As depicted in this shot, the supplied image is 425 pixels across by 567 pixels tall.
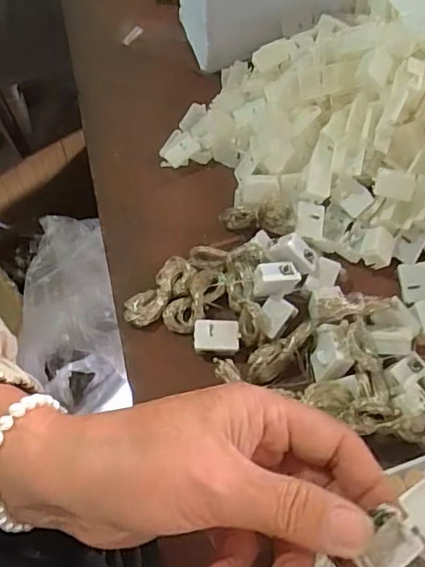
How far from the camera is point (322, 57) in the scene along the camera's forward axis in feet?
1.264

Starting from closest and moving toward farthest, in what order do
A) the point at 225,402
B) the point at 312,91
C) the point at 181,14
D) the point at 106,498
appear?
the point at 106,498
the point at 225,402
the point at 312,91
the point at 181,14

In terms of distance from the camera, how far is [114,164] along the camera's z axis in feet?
1.362

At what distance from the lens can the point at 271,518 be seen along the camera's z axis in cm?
21.2

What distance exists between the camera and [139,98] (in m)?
0.452

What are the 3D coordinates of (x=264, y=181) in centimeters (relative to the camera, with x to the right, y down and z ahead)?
(3.6, -7.2, 37.7)

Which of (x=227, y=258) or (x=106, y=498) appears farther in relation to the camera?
(x=227, y=258)

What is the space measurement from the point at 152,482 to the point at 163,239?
20.3 centimetres

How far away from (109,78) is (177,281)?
22.1 centimetres

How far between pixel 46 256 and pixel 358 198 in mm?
508

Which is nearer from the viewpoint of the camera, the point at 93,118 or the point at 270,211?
the point at 270,211

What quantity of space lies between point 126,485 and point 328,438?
0.292 feet

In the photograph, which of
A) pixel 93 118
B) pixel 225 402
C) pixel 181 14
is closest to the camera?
pixel 225 402

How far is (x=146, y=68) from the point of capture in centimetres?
47.8

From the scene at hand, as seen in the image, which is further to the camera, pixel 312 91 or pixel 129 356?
pixel 312 91

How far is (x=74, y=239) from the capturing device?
0.777 m

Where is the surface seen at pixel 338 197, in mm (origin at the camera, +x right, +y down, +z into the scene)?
(90, -62, 386)

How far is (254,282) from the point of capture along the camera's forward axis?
33.4 cm

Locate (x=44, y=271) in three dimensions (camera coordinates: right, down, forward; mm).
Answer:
(-235, -17, 745)

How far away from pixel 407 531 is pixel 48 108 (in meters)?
1.334

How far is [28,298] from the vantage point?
749 millimetres

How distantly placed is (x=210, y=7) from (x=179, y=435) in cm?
35.4

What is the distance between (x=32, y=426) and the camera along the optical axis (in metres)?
0.235
